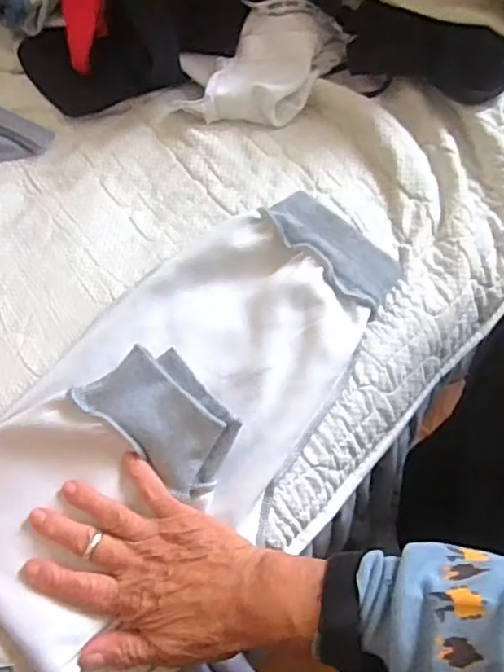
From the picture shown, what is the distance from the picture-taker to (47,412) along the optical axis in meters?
0.439

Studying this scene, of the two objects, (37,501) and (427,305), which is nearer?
(37,501)

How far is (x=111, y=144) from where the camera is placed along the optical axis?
59.0 centimetres

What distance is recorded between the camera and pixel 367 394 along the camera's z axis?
1.583ft

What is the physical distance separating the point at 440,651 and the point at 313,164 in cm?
41.0

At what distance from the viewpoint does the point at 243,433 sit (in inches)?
17.74

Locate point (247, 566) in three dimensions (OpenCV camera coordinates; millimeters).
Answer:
(-3, 145, 382)

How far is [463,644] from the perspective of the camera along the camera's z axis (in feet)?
1.007

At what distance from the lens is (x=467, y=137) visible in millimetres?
563

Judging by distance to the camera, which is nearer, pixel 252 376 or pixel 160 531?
pixel 160 531

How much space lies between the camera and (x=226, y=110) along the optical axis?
578mm

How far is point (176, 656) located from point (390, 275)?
0.311 meters

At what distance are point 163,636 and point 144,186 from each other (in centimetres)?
38.0

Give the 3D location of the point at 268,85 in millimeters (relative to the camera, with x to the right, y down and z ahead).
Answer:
(14, -224, 572)

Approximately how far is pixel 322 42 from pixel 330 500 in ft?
1.393

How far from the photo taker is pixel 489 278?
53.7 centimetres

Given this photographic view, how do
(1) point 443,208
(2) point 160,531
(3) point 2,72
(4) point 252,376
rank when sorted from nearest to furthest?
(2) point 160,531
(4) point 252,376
(1) point 443,208
(3) point 2,72

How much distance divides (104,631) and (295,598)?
13.9cm

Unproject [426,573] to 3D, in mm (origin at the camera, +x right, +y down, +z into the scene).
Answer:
(94, 129, 331)

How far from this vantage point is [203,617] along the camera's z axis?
0.375m

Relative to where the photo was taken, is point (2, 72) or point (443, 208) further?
point (2, 72)

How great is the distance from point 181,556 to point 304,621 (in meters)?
0.094

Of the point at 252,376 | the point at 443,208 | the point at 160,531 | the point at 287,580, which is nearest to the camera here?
the point at 287,580
